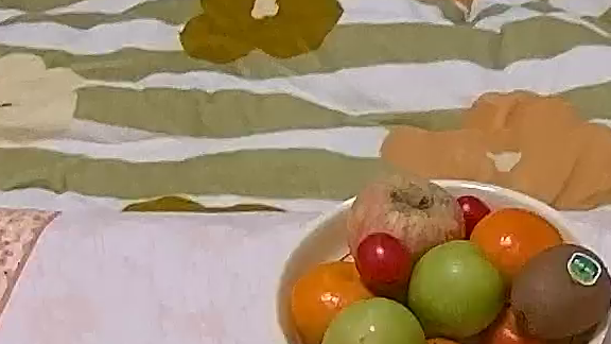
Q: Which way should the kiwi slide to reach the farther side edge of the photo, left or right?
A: Left.
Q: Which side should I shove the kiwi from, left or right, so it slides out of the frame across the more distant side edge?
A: Right.
